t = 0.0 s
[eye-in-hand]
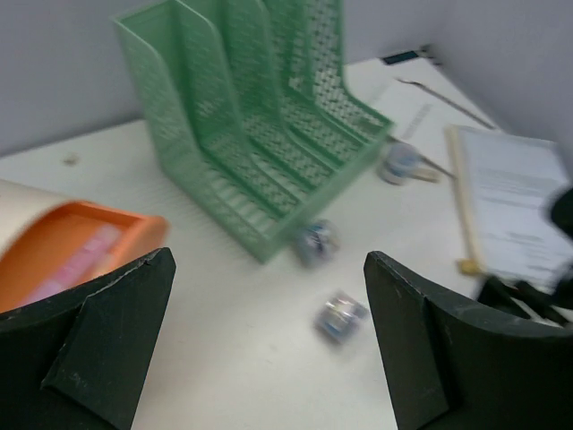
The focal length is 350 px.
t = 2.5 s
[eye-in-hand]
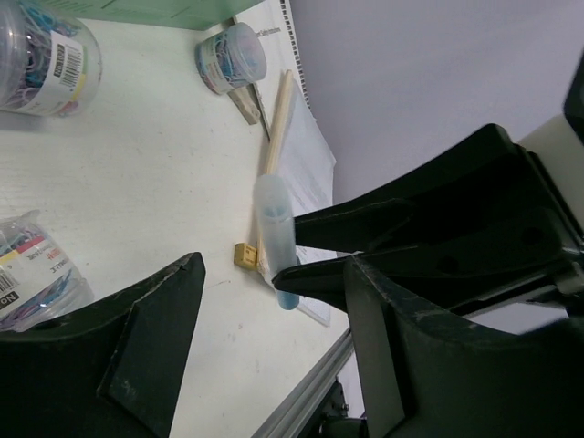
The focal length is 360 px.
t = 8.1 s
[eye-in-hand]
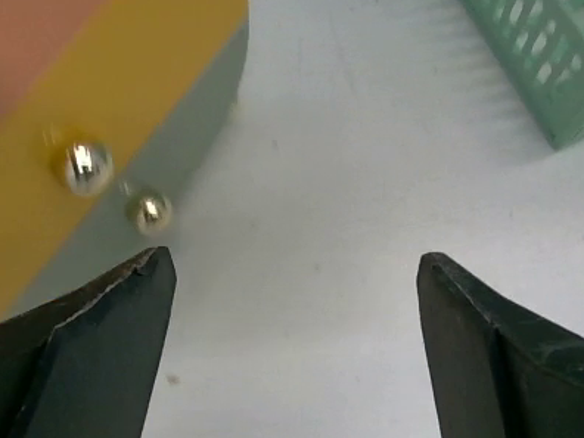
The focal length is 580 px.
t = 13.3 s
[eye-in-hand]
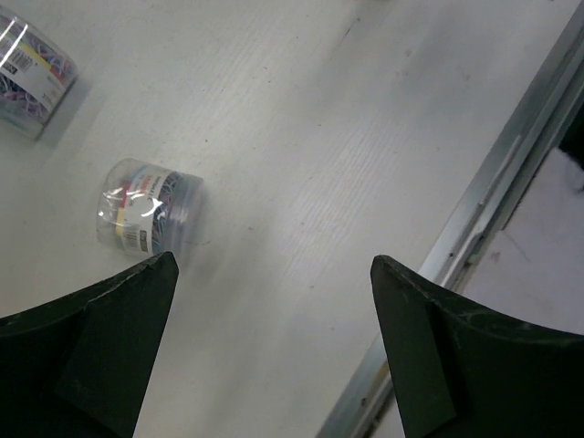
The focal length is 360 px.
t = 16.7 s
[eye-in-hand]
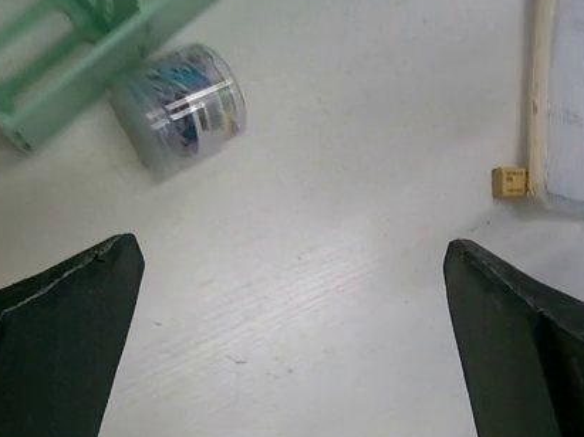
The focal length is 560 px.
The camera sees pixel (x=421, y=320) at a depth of 39.8cm.
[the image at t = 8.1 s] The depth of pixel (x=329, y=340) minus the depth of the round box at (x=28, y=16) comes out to 16.1cm.
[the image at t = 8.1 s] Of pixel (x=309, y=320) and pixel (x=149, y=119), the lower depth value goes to pixel (x=149, y=119).
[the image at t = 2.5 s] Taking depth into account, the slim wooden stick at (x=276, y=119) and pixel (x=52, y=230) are 34.1cm apart.
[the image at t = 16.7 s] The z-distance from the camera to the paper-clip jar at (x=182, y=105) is 28.7cm.
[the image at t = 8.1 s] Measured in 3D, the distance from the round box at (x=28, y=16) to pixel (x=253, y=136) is 20.0cm.
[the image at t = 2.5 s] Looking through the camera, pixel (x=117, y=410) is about 7.9cm away.
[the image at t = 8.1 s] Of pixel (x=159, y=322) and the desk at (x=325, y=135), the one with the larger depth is the desk at (x=325, y=135).
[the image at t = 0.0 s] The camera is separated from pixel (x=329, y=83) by 65.4cm.
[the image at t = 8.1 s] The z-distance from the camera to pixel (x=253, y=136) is 36.8cm.
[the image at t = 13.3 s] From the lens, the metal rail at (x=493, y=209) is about 31.0cm away.
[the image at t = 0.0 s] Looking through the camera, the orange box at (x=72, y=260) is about 32.9cm away.
